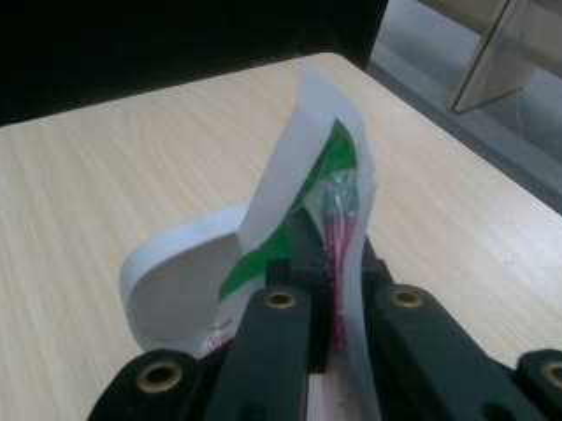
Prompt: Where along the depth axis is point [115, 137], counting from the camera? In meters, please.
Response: 0.416

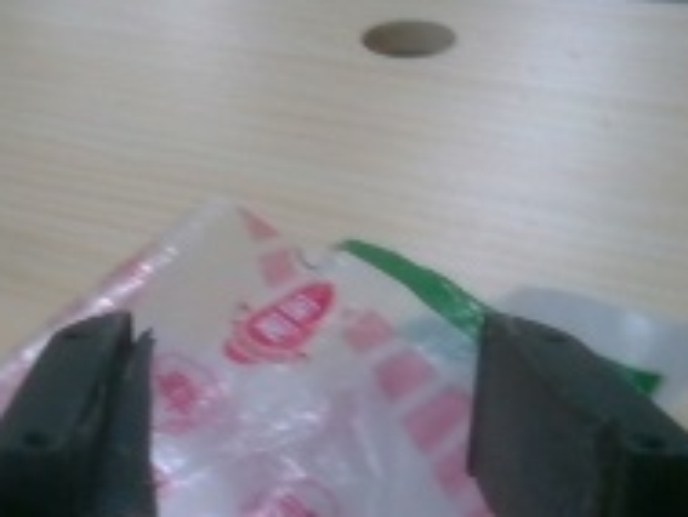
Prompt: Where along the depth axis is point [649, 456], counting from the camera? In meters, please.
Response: 0.072

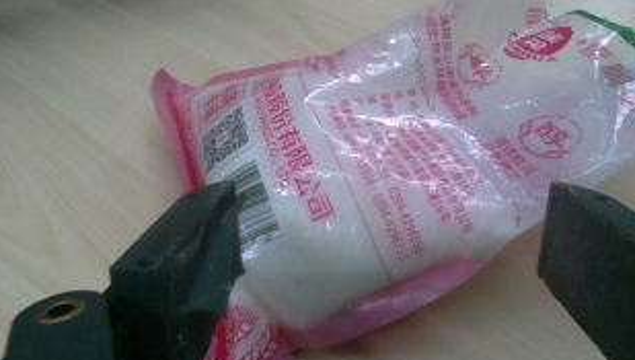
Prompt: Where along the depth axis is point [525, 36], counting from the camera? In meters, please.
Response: 0.184

